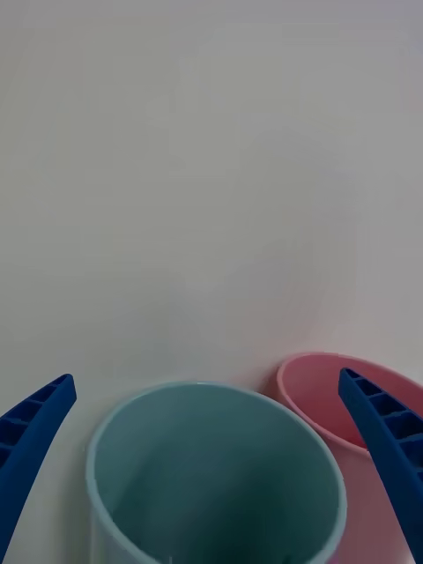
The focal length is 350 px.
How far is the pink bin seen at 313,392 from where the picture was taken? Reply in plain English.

37.9 cm from the camera.

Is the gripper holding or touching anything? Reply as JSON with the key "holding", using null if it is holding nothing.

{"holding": null}

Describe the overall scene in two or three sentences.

Two round, open-topped containers, one teal and one pink, stand side by side against a plain pale background. The blue fingers of a gripper reach in from the left and right edges, spread apart.

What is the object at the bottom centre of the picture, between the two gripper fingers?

A teal cup-like container

